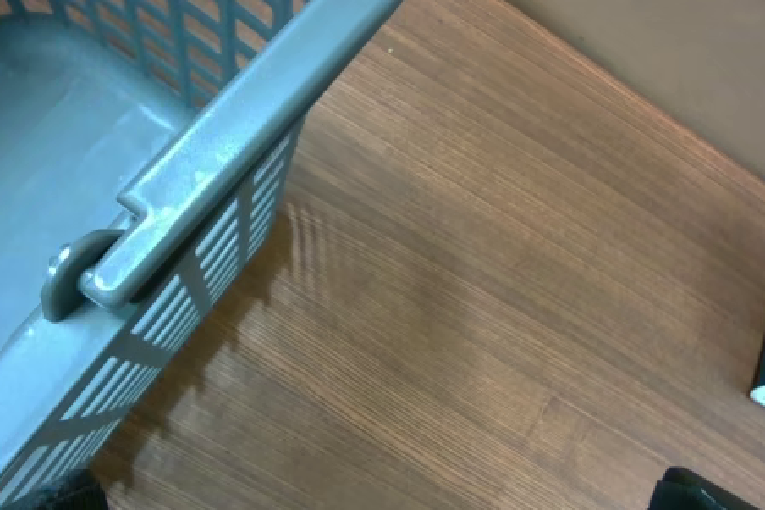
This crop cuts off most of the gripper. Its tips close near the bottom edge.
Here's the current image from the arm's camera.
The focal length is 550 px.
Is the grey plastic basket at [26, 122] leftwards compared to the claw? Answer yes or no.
Yes.

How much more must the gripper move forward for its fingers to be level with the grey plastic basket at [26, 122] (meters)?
0.305 meters.

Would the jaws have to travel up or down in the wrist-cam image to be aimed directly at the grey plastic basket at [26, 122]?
Up.

